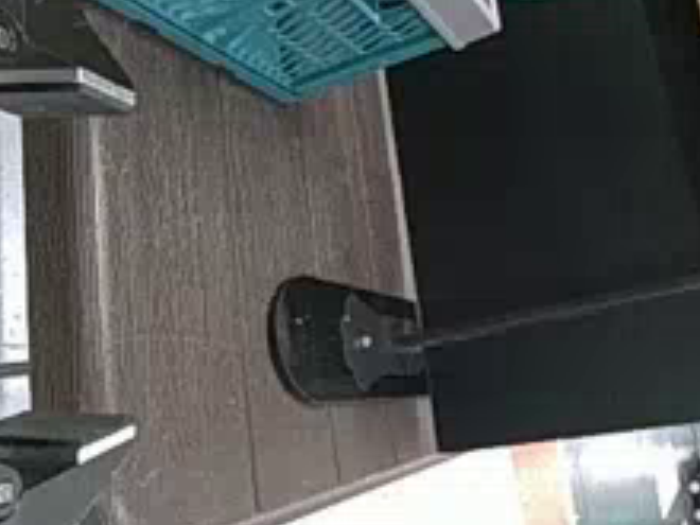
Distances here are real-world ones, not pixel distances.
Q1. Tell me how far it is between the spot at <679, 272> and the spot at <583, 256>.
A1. around 2.7 inches

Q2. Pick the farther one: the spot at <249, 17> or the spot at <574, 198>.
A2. the spot at <574, 198>

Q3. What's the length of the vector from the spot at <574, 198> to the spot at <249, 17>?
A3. around 10.9 inches

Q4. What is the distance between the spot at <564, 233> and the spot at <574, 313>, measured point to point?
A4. around 3.0 inches

